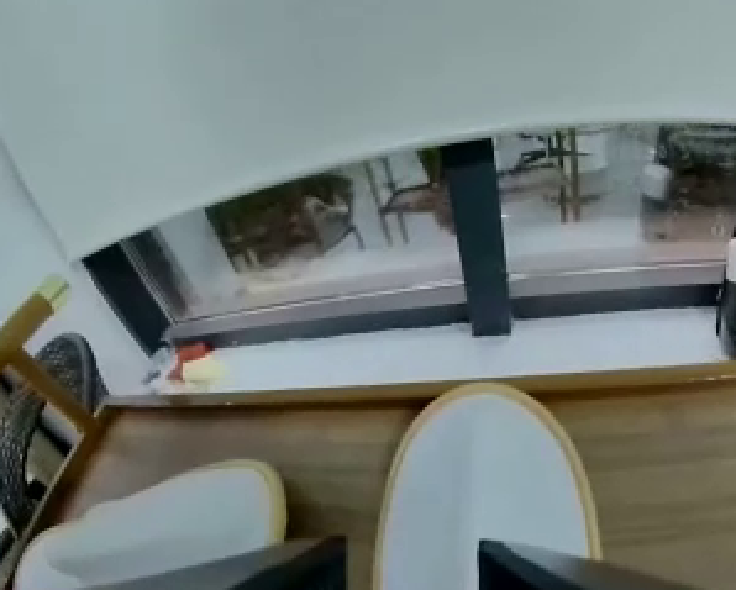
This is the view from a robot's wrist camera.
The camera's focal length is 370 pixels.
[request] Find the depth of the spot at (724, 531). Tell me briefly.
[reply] The depth at the spot at (724, 531) is 10.5 centimetres.
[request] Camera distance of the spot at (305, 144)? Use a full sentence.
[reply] The distance between the lens and the spot at (305, 144) is 53.3 centimetres.
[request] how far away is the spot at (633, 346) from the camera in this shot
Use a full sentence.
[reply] In this image, the depth of the spot at (633, 346) is roughly 55.2 centimetres.
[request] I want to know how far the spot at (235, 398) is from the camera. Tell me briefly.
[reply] The depth at the spot at (235, 398) is 28.3 centimetres.
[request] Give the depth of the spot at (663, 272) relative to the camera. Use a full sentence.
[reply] Along the camera's viewing axis, the spot at (663, 272) is 62.1 centimetres out.
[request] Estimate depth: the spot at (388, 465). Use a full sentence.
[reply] The z-distance from the camera to the spot at (388, 465) is 20.4 centimetres.
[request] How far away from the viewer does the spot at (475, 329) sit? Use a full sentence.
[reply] The range from the camera to the spot at (475, 329) is 68.4 centimetres.
